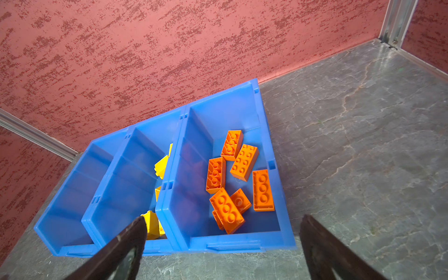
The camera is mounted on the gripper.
Operator: what sideways move puts the gripper in line with the oblong orange lego at [234, 139]?
[A] 0.03 m right
[B] 0.03 m left
Robot: A
Operator: By how much, and which way, is the orange brick at [263, 200] off to the side of the gripper?
[A] 0.07 m left
[B] 0.07 m right
Robot: B
Operator: how far in front of the tool tip is the oblong orange lego at [234, 139], along the approach
[A] 0.24 m
[B] 0.46 m
[C] 0.88 m
Robot: A
